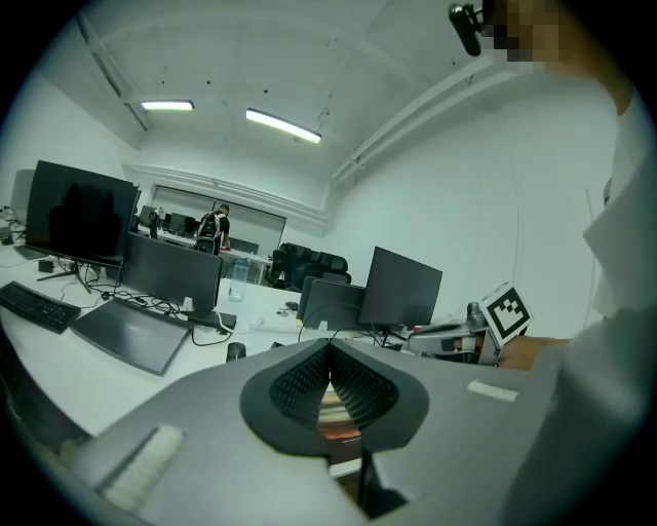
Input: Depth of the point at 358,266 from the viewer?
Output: Roughly 2.29m.
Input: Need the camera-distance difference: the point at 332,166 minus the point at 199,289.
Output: Roughly 2.78m.
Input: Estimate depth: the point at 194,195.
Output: Roughly 2.82m.
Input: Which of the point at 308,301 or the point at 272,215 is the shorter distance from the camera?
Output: The point at 308,301.
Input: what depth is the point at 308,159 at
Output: Roughly 3.23m.
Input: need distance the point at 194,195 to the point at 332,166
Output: Roughly 3.35m.
